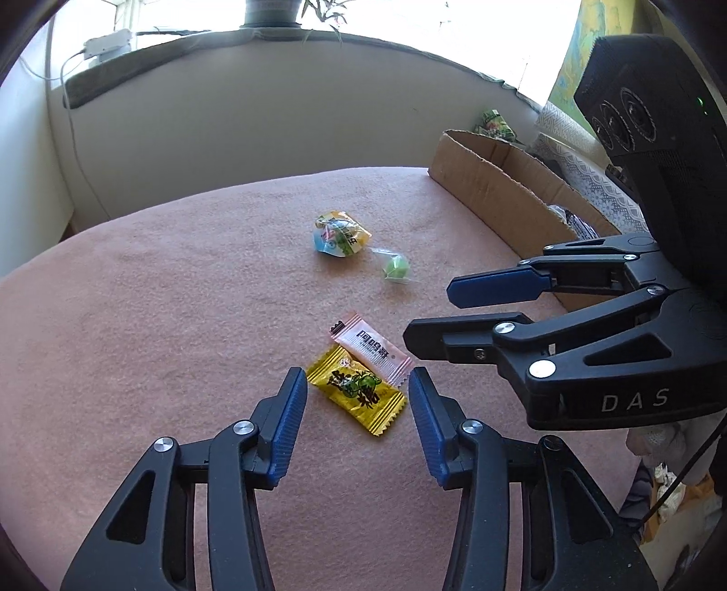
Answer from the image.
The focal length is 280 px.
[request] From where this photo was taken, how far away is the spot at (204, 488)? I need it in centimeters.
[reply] Approx. 9.0 centimeters.
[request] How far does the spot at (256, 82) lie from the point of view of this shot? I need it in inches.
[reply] Approx. 16.3 inches.
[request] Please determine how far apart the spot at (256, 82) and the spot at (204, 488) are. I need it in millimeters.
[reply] Approx. 640 millimeters.
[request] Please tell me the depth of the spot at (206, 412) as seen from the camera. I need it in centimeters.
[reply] Approx. 11.4 centimeters.
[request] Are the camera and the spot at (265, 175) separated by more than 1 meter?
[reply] Nope.
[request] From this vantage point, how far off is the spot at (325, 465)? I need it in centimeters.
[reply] Approx. 11.0 centimeters.
